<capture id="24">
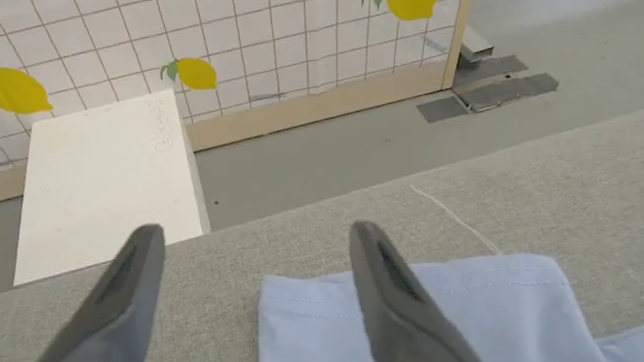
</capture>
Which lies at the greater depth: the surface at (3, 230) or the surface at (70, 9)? the surface at (3, 230)
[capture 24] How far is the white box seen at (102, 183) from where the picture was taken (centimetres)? around 58.5 cm
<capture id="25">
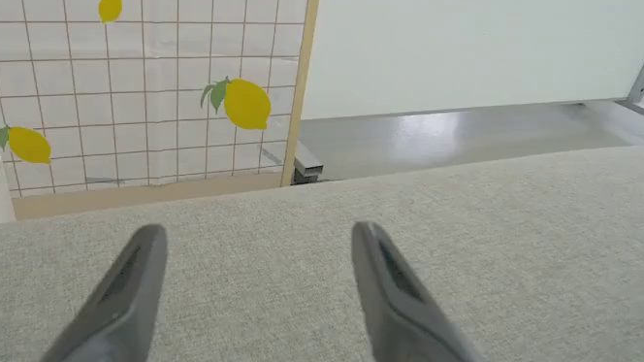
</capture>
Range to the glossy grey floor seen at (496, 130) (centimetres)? around 137.6 cm
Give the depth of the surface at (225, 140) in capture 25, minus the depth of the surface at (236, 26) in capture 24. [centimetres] 12.0 cm
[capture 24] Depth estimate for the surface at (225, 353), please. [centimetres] around 21.2 cm
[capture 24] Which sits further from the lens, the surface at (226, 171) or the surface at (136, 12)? the surface at (226, 171)
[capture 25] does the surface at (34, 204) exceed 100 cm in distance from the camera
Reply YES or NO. NO
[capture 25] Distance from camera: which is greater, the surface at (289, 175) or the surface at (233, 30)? the surface at (289, 175)
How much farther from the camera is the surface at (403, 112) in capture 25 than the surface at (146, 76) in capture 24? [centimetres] 50.6 cm
